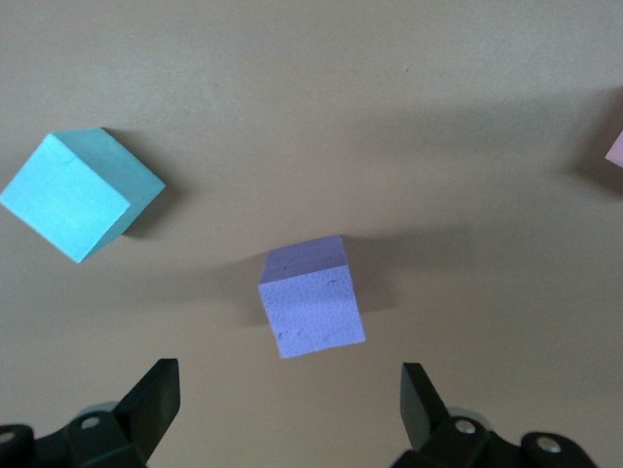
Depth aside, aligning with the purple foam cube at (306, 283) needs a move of 0.005 metres right and 0.024 metres up.
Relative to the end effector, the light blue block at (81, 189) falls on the left.
